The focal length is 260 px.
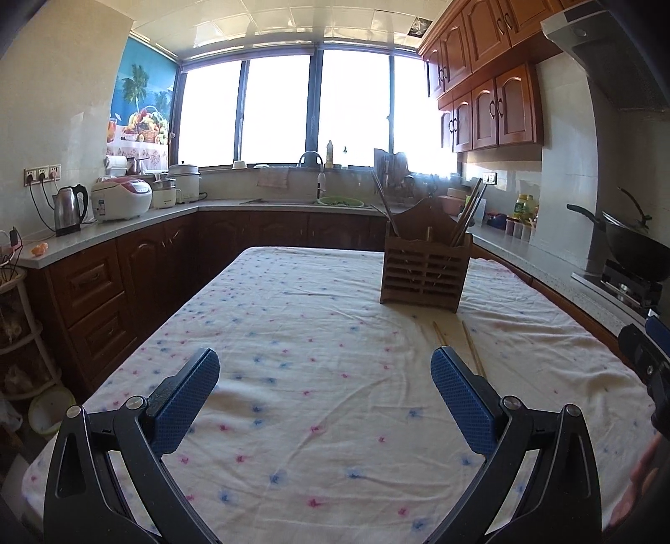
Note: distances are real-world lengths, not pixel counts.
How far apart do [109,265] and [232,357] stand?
0.899 m

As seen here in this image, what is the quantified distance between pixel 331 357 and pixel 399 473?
0.526ft

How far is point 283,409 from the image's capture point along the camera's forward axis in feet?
0.692

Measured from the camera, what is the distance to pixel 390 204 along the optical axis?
5.809ft

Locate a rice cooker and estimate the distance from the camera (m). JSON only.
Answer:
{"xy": [121, 202], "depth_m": 0.907}

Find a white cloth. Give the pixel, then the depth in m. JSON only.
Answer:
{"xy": [314, 334], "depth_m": 0.334}

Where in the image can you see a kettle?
[69, 209]

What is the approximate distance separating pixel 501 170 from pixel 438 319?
1614 millimetres

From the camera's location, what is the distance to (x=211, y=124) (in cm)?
192.5

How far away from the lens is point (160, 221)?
3.604 ft

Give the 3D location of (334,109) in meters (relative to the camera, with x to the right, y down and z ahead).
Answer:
(0.105, -1.398, 1.866)

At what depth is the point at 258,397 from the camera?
0.723 ft

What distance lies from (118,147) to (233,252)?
1234 mm

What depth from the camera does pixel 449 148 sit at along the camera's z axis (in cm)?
159.0

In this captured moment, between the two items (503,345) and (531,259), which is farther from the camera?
(531,259)

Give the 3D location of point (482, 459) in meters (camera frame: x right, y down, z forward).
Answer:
(0.135, 0.156, 0.144)

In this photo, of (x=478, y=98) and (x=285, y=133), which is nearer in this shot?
(x=478, y=98)

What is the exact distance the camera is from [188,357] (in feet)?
0.862

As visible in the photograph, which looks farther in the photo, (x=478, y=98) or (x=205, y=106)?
(x=205, y=106)

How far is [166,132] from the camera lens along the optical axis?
5.939ft

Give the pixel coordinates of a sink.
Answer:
(289, 202)
